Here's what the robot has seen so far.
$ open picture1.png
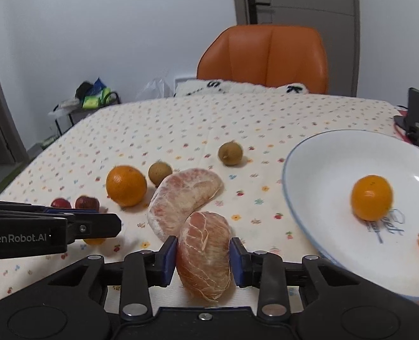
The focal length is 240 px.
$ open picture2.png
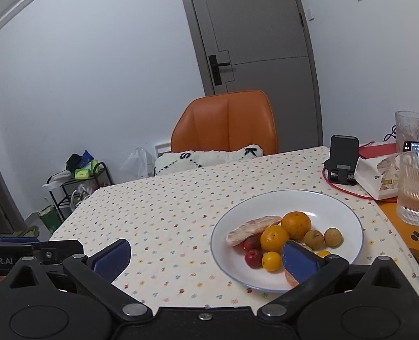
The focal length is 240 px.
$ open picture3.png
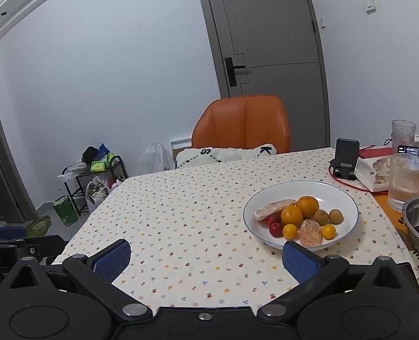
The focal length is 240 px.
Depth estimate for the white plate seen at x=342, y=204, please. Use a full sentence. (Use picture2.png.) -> The range from the camera to the white plate seen at x=342, y=204 is 314 mm.
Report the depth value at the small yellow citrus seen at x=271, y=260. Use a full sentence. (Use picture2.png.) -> The small yellow citrus seen at x=271, y=260 is at a depth of 271 mm.
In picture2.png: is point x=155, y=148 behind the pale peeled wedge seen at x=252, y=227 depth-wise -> yep
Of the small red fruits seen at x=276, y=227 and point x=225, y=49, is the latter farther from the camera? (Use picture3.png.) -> yep
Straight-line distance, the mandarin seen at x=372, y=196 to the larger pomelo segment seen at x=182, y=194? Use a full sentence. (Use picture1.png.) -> The vector from the mandarin seen at x=372, y=196 to the larger pomelo segment seen at x=182, y=194 has a length of 163 mm.
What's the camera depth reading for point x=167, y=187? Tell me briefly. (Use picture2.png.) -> The z-distance from the camera to point x=167, y=187 is 598 mm.
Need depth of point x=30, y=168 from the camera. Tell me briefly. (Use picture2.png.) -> The distance between the lens and point x=30, y=168 is 2082 mm.
